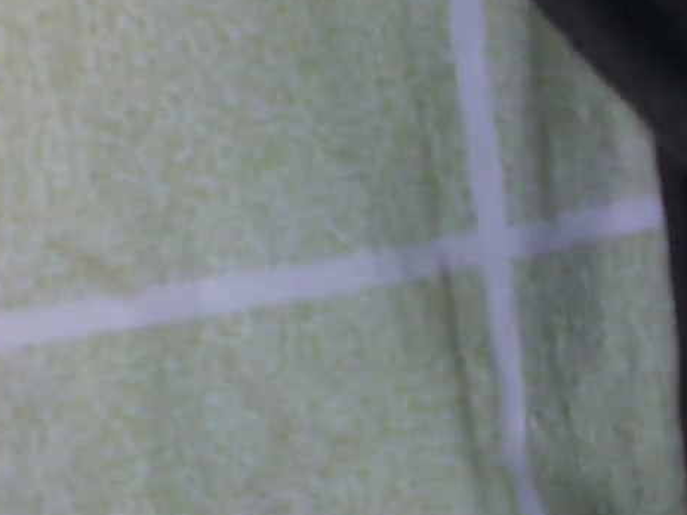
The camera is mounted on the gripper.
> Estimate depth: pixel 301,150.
0.101 m
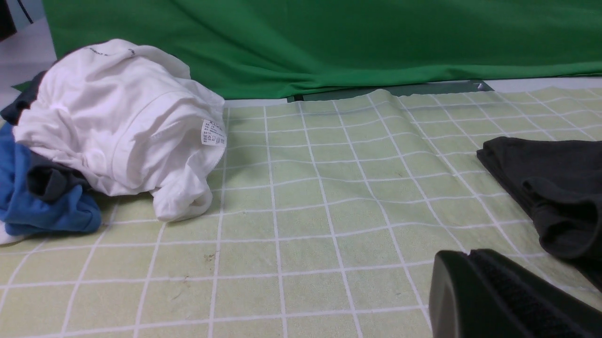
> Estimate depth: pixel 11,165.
0.350 m
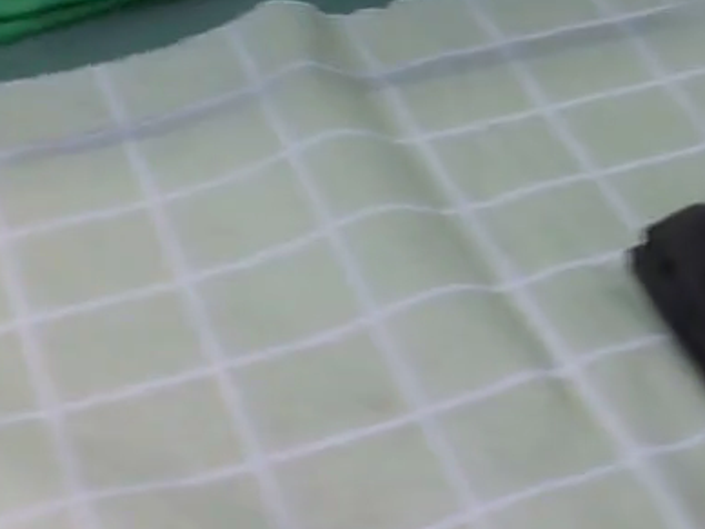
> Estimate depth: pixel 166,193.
0.541 m
